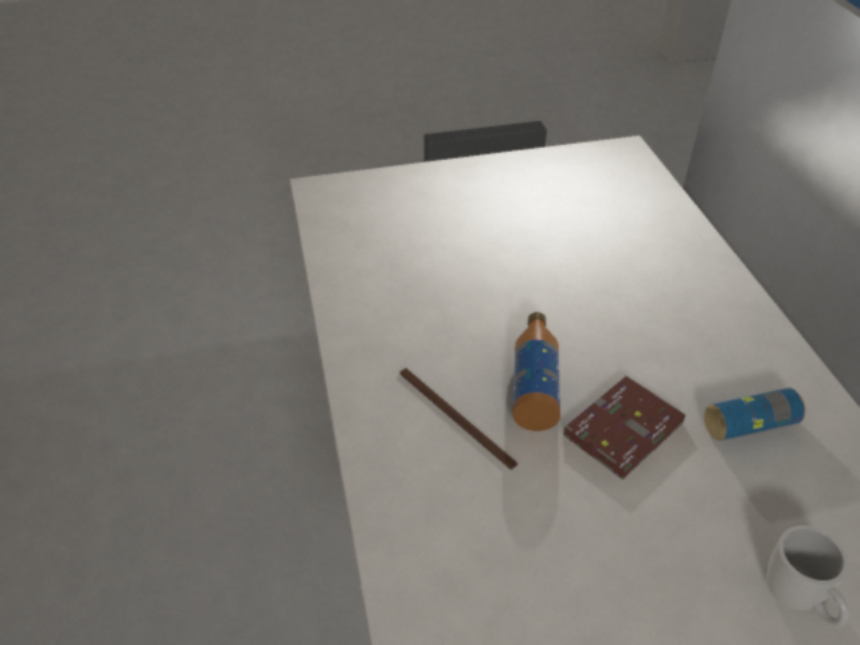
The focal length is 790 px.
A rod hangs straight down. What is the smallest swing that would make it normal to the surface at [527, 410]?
90 degrees
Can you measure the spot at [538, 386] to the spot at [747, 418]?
30 cm
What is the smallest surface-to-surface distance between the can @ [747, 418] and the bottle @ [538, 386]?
21 cm
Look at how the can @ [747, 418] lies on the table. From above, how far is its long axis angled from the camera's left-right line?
15 degrees
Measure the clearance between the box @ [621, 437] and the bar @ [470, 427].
9 cm
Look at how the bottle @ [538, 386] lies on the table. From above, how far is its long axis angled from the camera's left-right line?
84 degrees
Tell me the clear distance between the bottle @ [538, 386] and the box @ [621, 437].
1 cm
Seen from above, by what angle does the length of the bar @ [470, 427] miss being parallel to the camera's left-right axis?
49 degrees
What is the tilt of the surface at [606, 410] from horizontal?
0 degrees
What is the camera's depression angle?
43 degrees
